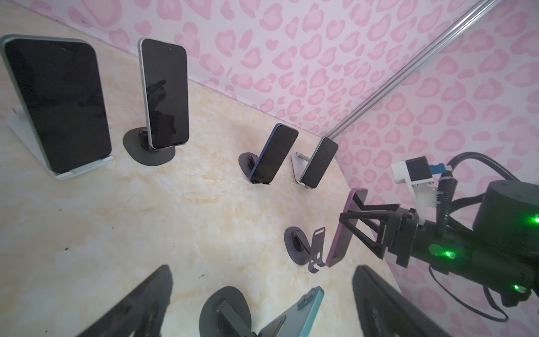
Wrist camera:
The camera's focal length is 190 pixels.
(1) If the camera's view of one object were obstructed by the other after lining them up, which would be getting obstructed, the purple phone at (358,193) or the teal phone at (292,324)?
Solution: The purple phone.
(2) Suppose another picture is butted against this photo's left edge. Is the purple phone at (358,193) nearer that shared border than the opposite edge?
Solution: No.
